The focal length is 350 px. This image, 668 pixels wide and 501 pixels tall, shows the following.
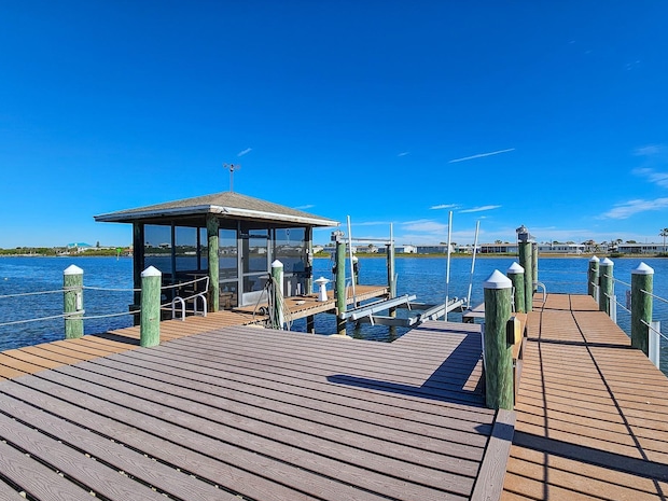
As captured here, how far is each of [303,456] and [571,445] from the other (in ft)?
6.28

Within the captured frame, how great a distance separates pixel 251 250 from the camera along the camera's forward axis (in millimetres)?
9406

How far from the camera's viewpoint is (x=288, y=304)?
30.8ft

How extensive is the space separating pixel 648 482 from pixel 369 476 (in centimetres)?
167

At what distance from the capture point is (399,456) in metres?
2.27

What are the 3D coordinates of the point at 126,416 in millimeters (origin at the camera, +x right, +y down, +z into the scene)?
(-1728, 1385, 2893)

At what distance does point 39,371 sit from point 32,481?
2562 mm

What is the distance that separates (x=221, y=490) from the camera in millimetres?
1971

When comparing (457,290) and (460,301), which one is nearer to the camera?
(460,301)

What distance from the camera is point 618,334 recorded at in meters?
5.82

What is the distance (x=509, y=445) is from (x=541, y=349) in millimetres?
3312

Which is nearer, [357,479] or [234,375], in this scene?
[357,479]

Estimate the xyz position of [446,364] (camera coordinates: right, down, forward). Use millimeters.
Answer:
(1349, 1372, 4164)

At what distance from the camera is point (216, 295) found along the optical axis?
8.17m

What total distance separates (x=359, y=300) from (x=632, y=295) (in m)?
6.91

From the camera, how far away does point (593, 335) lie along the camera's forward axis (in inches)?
230

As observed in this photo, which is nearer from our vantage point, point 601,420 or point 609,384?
point 601,420

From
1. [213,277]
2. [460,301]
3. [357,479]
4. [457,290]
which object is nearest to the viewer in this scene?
[357,479]

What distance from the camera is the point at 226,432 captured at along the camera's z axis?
8.55 feet

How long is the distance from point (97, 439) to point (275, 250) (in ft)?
25.2

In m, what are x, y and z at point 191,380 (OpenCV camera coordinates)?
(-1.53, 1.40, 3.72)

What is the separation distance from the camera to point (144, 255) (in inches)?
375

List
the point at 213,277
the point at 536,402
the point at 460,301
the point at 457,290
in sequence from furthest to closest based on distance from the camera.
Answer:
the point at 457,290
the point at 460,301
the point at 213,277
the point at 536,402
